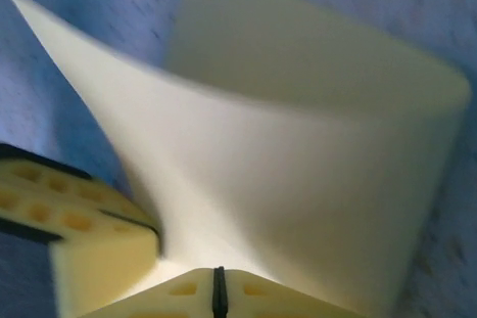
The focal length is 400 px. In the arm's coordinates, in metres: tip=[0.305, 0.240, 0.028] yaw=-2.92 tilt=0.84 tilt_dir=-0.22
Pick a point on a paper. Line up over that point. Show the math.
Paper: at (286, 146)
Going straight down, the gripper lands at: (265, 265)
Error right in the image: about 0.009 m
Error up in the image: about 0.033 m
Image right, in the arm's axes = (cos(yaw), sin(yaw)) = (cos(-2.92), sin(-2.92)) = (-0.976, -0.220)
Image up, in the arm's axes = (-sin(yaw), cos(yaw)) = (0.220, -0.976)
Move = error right * image right + error up * image up = 0.009 * (-0.976, -0.220) + 0.033 * (0.220, -0.976) = (-0.002, -0.034) m
Target = tip + move = (0.305, 0.240) + (-0.002, -0.034) = (0.303, 0.206) m
Length of the move = sqrt((-0.002)^2 + (-0.034)^2) = 0.034 m
Lined up already (within 0.02 m)? 0.034 >= 0.02, so no
